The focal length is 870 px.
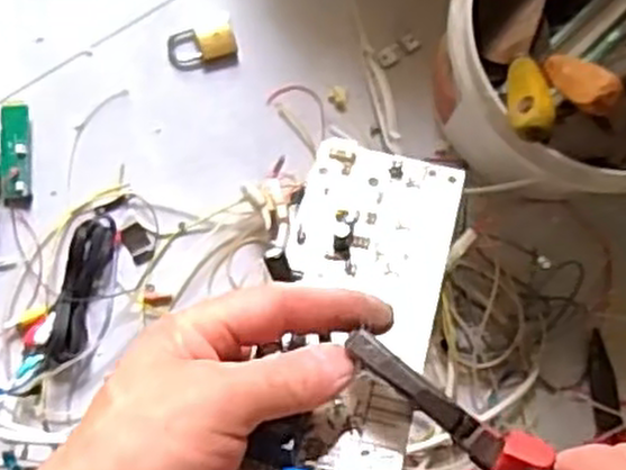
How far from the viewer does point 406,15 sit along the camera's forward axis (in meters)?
0.781

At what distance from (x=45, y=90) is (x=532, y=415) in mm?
499

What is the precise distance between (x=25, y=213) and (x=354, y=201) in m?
0.410

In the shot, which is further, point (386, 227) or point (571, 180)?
point (571, 180)

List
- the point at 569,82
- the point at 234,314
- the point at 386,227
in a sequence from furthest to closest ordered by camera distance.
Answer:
the point at 569,82
the point at 386,227
the point at 234,314

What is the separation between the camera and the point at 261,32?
0.768 m

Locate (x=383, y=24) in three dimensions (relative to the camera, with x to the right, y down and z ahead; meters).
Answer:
(0.063, -0.187, 0.772)

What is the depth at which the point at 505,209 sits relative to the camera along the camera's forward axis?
0.752 meters

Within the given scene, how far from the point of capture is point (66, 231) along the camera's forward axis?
2.370 feet

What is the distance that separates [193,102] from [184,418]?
19.84 inches

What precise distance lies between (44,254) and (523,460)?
505 millimetres

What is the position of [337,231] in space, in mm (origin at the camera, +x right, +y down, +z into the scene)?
(11, -2, 390)

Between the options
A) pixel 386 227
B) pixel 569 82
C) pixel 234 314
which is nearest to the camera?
pixel 234 314

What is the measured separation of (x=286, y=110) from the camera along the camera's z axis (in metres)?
0.761

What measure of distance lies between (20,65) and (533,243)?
46.5cm

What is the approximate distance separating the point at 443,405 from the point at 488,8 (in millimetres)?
478

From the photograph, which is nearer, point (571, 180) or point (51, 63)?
point (571, 180)

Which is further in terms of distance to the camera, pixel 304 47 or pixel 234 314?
pixel 304 47

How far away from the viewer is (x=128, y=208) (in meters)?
0.733

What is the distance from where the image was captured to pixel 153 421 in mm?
287

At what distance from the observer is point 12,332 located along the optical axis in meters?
0.707

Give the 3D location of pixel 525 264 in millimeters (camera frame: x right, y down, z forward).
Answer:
(180, 25, 745)

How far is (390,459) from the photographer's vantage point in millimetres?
340
